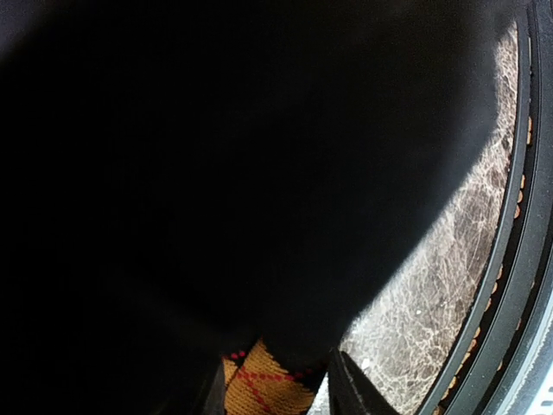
Is the point at (363, 399) at a shallower depth than the point at (371, 366)? Yes
What distance separates the point at (416, 322) from the camera in centimetres? Leave out the unit. 11.8
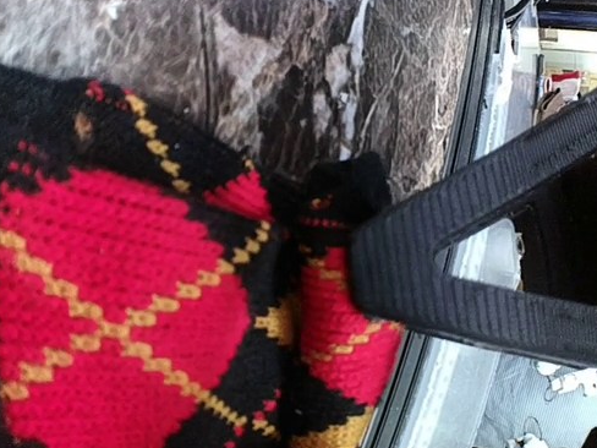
Is the point at (447, 362) at a shallower depth than the point at (442, 159)? No
What distance separates the point at (77, 168) from the camera in centimetres? Leave out the unit. 4.9
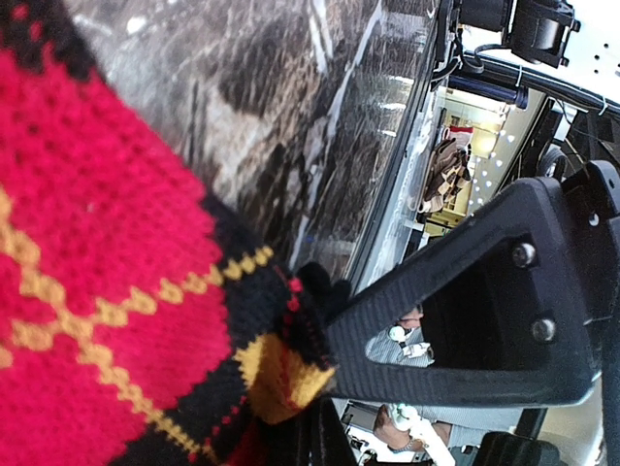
Is the point at (353, 347) at a shallower depth than the point at (153, 288)? No
What distance separates the point at (482, 29) from the camera in centimetres? Leave out the unit. 31.0
